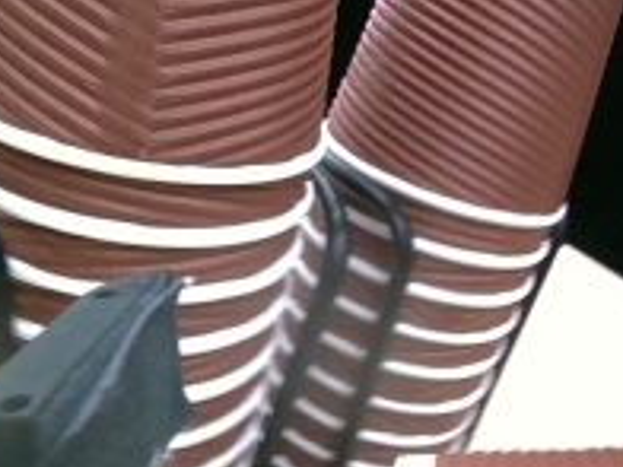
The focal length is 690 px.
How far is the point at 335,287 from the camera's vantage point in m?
0.184

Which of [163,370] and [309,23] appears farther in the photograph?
[309,23]

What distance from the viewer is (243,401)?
188mm

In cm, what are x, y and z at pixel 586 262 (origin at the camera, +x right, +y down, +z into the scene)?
(23.7, 2.5, 57.6)

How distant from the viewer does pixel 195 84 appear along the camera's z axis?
0.135m

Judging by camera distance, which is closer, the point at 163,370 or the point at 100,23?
the point at 163,370

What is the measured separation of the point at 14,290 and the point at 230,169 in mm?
51

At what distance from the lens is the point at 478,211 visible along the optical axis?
201 mm

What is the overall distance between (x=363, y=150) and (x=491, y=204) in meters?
0.042

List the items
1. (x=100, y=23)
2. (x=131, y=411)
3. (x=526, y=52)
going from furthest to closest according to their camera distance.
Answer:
(x=526, y=52) > (x=100, y=23) > (x=131, y=411)

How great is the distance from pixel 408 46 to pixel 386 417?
121 millimetres

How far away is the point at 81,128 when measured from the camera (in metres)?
0.134

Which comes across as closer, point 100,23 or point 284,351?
point 100,23

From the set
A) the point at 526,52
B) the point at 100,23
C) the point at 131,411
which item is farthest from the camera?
the point at 526,52

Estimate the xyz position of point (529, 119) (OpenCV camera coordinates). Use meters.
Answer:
(0.064, -0.033, 0.198)

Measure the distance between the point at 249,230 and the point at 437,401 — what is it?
0.112m

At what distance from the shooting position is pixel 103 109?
0.133 m

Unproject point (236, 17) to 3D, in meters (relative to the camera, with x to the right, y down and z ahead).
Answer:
(-0.014, -0.041, 0.134)

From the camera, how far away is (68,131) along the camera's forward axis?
0.134m

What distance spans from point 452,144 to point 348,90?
4.3cm

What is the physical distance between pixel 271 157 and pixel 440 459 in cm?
7.2

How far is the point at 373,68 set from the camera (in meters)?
0.212

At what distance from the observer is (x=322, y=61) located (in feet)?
0.528
